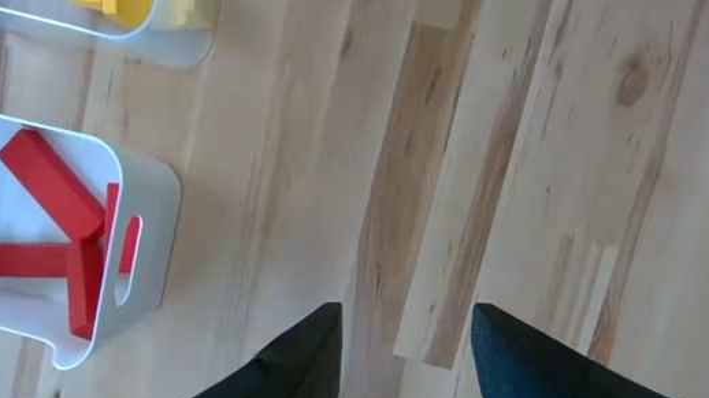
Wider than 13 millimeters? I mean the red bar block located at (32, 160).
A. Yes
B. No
A
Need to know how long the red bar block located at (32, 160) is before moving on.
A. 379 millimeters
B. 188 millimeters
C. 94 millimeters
C
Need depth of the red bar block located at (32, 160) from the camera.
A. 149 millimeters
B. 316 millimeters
B
